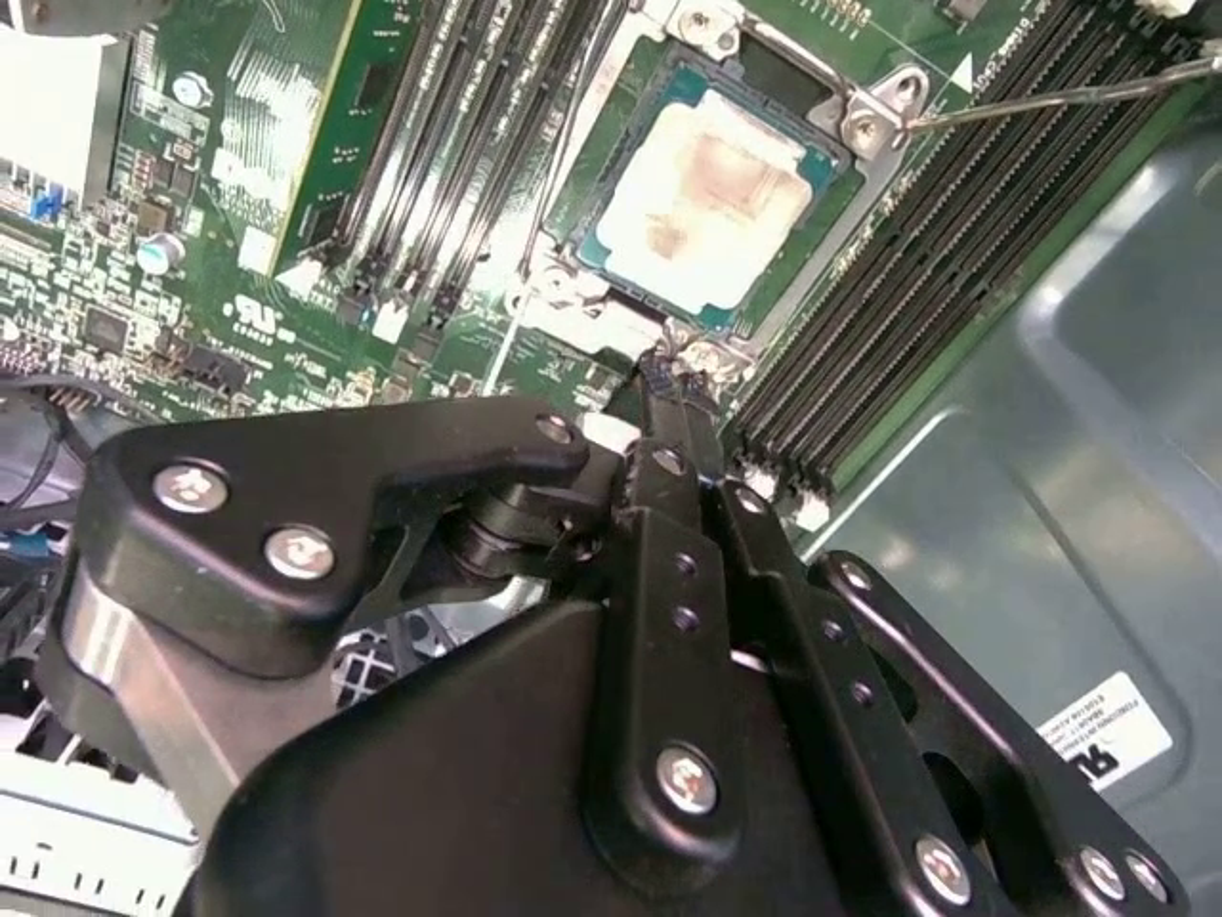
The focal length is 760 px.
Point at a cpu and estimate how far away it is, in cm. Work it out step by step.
Pixel: (716, 182)
Endpoints: (651, 291), (757, 122)
Size in pixels = √((757 − 651)² + (291 − 122)²) = 199 px
Actual size ≈ 4.7 cm
Depth = focal length × actual size ÷ size in pixels = 760 × 4.7 ÷ 199 = 17.9 cm
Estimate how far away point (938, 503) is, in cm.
20.7
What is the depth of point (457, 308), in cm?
21.1
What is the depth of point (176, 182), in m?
0.192
